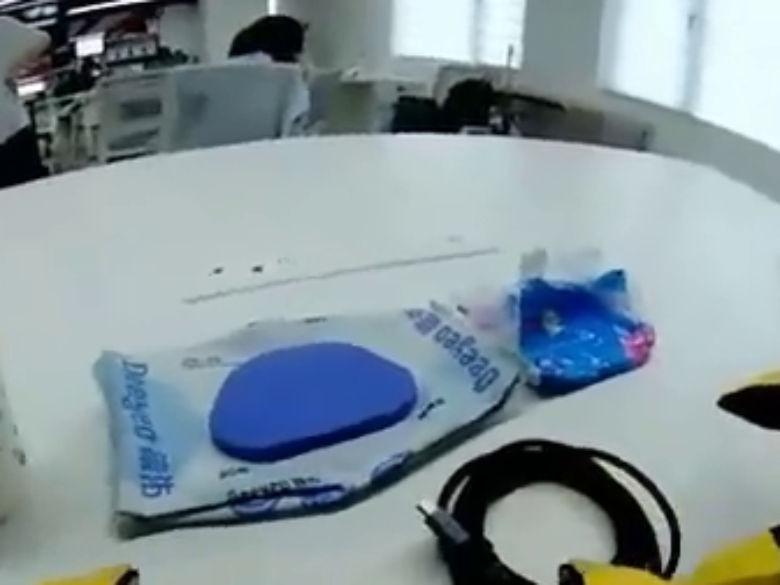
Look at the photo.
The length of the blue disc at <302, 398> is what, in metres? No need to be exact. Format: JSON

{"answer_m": 0.11}

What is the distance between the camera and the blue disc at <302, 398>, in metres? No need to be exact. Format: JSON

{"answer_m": 0.25}

